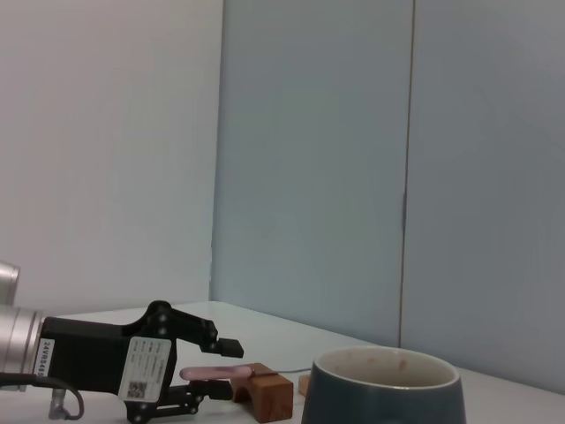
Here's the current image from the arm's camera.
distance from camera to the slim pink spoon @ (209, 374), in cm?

41.2 centimeters.

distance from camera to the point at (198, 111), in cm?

91.0 centimeters.

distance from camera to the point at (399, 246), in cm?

67.7 centimeters.

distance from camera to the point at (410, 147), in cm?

67.0 centimeters.

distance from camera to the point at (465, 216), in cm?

61.5 centimeters.

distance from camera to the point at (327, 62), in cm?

77.1 centimeters.

